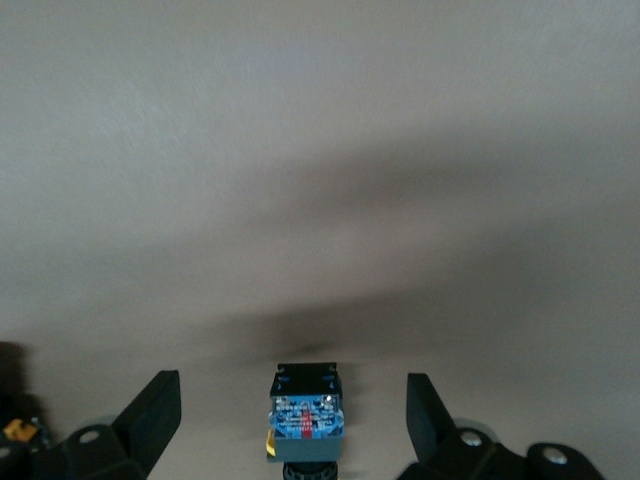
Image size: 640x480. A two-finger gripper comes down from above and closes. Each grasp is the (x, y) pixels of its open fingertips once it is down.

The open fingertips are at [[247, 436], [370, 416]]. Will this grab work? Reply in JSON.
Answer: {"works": true}

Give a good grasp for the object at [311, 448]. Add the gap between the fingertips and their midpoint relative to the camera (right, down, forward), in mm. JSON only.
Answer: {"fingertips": [[250, 403], [362, 403]], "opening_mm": 60, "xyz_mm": [-8, 86, 204]}

